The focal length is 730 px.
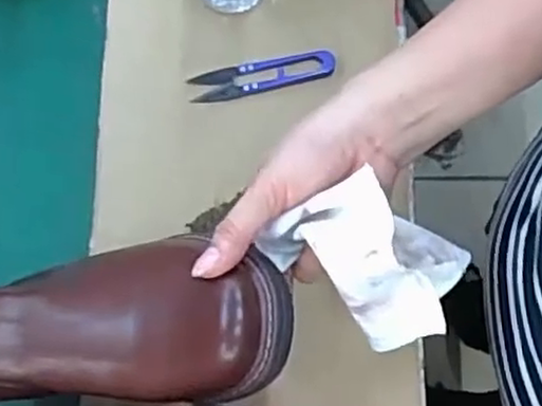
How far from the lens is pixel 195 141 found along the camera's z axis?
1.922 ft

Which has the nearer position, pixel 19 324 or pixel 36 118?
pixel 19 324

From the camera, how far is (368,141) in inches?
15.14

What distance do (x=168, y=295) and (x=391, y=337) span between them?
13.1cm

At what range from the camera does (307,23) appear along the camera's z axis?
1.981ft

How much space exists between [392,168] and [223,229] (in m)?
0.097

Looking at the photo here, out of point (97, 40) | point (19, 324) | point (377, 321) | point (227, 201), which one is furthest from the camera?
point (97, 40)

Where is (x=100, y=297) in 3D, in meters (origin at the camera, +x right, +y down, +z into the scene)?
(-0.101, 0.056, 0.453)

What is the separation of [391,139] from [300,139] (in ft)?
0.160

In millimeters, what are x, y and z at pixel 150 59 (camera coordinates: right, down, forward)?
(-98, -118, 598)

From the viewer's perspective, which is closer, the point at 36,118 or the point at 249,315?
the point at 249,315

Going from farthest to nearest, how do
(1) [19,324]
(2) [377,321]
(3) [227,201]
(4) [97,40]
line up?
(4) [97,40], (3) [227,201], (1) [19,324], (2) [377,321]

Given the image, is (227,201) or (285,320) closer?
(285,320)

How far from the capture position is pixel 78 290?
18.14 inches

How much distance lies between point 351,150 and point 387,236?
0.059m

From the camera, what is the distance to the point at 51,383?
424 mm

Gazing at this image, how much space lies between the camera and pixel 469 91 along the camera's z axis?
383 millimetres

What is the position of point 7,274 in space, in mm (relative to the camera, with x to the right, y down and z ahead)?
(-224, 60, 654)

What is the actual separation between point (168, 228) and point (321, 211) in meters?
0.211

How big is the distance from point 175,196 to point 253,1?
0.184 m

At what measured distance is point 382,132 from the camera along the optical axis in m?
0.387

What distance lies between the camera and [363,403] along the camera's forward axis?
0.557m

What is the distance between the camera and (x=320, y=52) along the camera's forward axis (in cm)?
59.8
